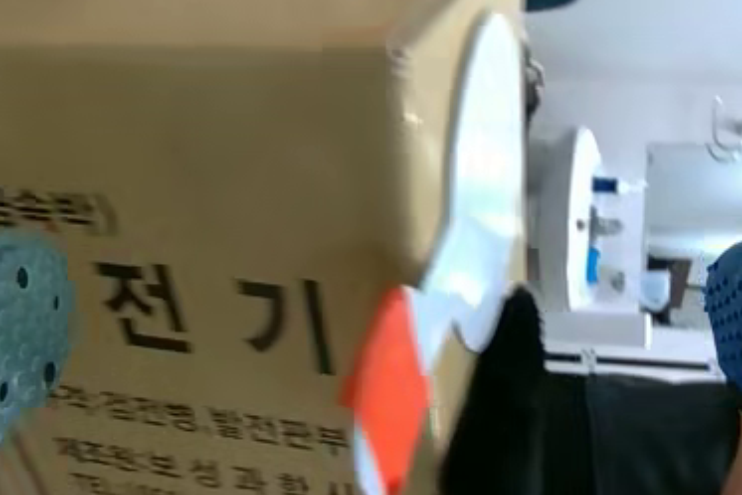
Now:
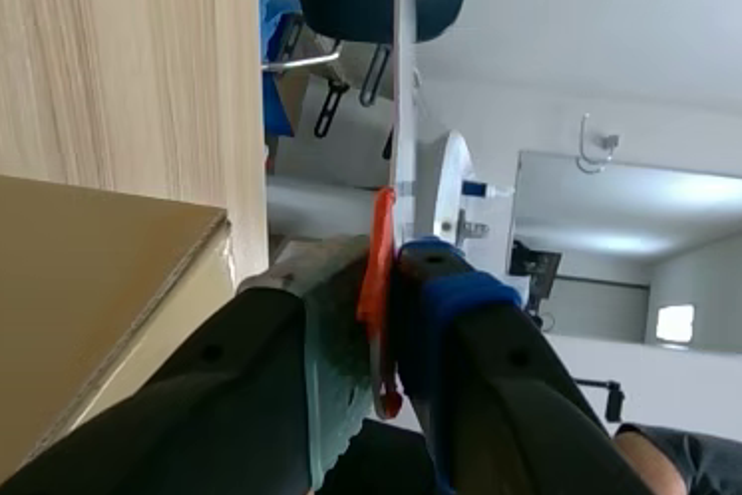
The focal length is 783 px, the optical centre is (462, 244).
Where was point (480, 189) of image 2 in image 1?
[610, 185]
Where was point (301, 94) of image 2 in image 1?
hidden
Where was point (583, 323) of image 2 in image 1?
hidden
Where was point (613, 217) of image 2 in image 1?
out of view
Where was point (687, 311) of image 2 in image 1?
out of view
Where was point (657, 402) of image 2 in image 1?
out of view
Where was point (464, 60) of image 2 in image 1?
[586, 55]
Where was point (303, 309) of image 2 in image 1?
on the gripper
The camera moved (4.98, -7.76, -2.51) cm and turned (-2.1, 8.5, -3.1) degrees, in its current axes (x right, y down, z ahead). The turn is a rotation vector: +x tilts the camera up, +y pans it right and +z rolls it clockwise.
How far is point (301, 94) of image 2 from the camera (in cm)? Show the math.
In image 1: hidden, so can't triangulate
Depth ≈ 222.3 cm
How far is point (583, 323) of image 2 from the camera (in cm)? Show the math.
In image 1: hidden, so can't triangulate
Depth ≈ 282.2 cm
